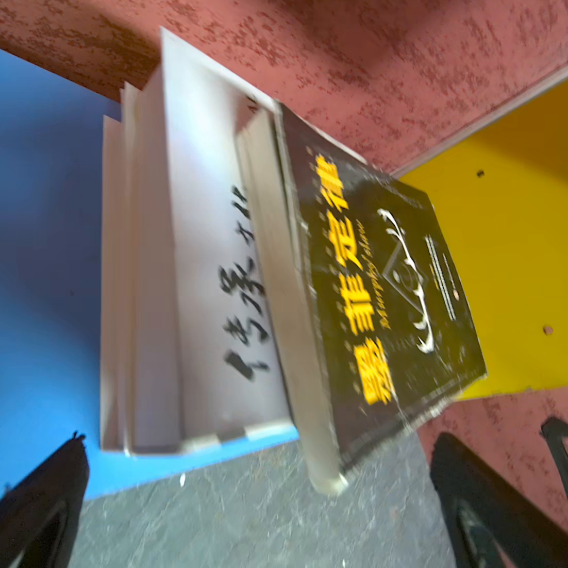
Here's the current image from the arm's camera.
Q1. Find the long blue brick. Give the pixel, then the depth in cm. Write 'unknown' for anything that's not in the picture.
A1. unknown

Q2. Locate the black book with one point. Write 'unknown' for anything that's not in the picture.
A2. (384,292)

